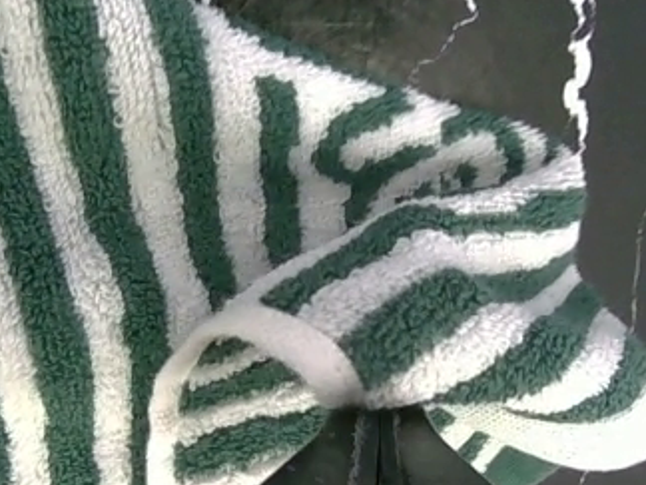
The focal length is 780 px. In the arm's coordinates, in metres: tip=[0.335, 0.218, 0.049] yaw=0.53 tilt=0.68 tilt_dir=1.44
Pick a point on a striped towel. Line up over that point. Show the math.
Striped towel: at (80, 238)
Where the gripper would land: (302, 321)
Offset right in the picture: about -0.047 m
Offset up in the picture: about 0.031 m
Picture right, in the arm's axes = (cos(yaw), sin(yaw)) = (cos(0.53), sin(0.53)) = (0.863, 0.506)
Picture up, in the arm's axes = (-sin(yaw), cos(yaw)) = (-0.506, 0.863)
Move = offset right * picture right + offset up * picture up = -0.047 * (0.863, 0.506) + 0.031 * (-0.506, 0.863) = (-0.056, 0.003) m
Goal = tip + move = (0.335, 0.218) + (-0.056, 0.003) = (0.279, 0.221) m
Distance to move = sqrt((-0.056)^2 + 0.003^2) = 0.056 m
Lined up before the move (within 0.02 m)? 0.056 >= 0.02, so no
